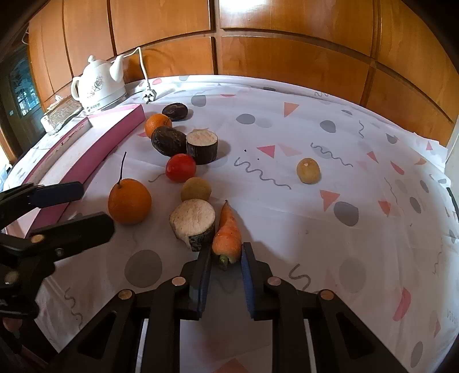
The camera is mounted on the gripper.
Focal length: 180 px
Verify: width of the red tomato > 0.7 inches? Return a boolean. True
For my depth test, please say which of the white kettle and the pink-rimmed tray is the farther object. The white kettle.
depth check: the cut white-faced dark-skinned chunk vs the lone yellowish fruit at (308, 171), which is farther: The lone yellowish fruit.
